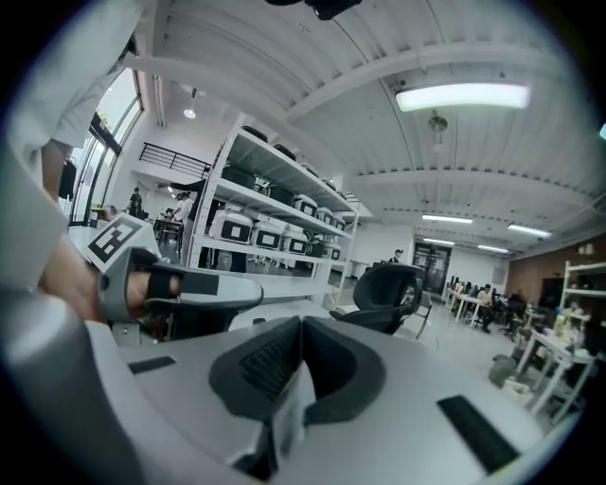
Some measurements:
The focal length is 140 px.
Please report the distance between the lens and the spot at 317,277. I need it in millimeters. 2629 mm
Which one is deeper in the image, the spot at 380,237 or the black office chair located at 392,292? the spot at 380,237
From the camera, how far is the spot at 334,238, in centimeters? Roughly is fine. 250 cm
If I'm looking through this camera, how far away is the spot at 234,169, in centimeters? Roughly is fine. 102 cm
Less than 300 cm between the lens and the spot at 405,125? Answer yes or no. yes
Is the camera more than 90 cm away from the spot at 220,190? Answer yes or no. yes
